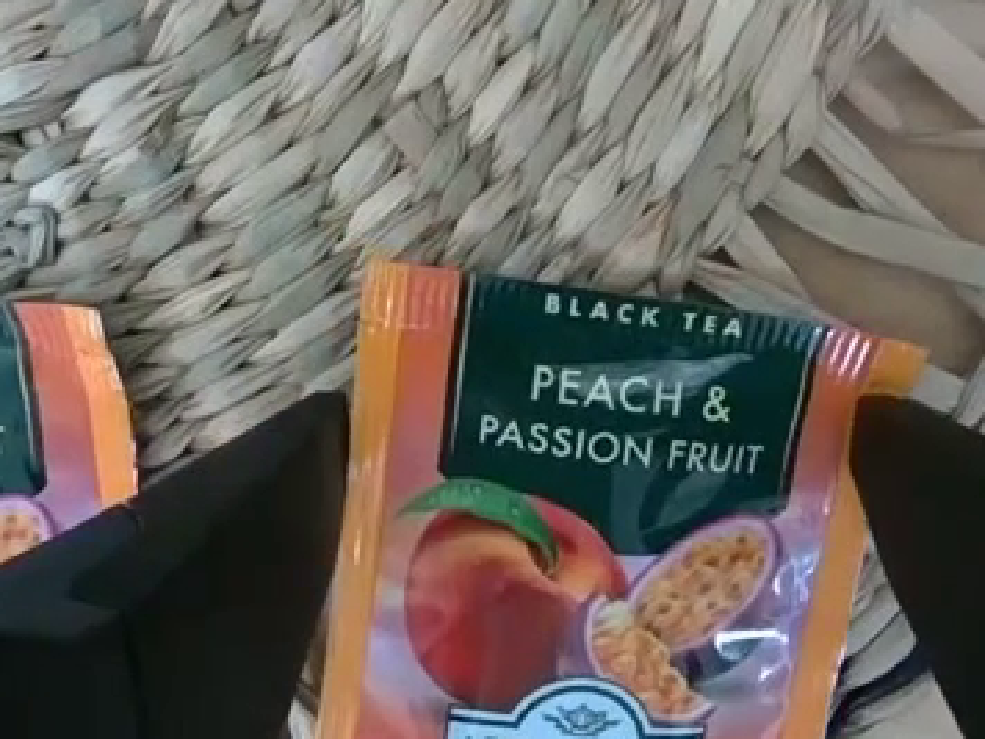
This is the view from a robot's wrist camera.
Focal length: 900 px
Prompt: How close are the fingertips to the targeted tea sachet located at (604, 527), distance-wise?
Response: About 0.5 in.

